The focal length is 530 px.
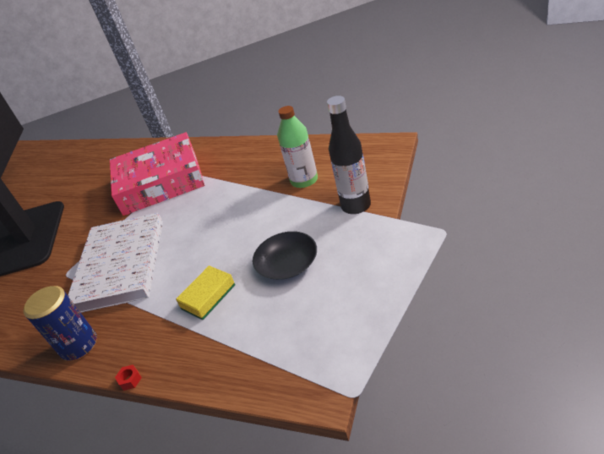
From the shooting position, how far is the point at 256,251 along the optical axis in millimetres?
973

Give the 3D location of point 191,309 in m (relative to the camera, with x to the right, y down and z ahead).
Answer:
(-0.186, 0.138, 0.903)

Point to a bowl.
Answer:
[285, 255]

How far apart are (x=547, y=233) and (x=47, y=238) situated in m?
1.818

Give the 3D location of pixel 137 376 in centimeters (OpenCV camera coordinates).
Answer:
(-25.6, 23.3, 83.7)

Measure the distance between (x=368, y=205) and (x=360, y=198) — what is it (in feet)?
0.109

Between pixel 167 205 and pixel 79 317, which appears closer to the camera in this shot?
pixel 79 317

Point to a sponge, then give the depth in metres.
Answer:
(205, 292), 0.915 metres

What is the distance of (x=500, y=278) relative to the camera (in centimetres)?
201.9

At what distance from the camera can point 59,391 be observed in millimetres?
2074

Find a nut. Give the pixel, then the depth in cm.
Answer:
[125, 374], 85.0 cm

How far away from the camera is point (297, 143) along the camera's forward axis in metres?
1.056

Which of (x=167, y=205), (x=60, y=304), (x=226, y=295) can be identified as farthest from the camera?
(x=167, y=205)

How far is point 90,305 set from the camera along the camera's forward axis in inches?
38.59

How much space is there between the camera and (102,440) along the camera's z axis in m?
1.873

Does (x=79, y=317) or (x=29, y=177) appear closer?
(x=79, y=317)

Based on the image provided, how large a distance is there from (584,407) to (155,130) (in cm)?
196.8

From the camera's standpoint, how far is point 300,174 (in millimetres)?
1104

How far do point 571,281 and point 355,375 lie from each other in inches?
58.35

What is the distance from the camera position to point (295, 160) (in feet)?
3.545
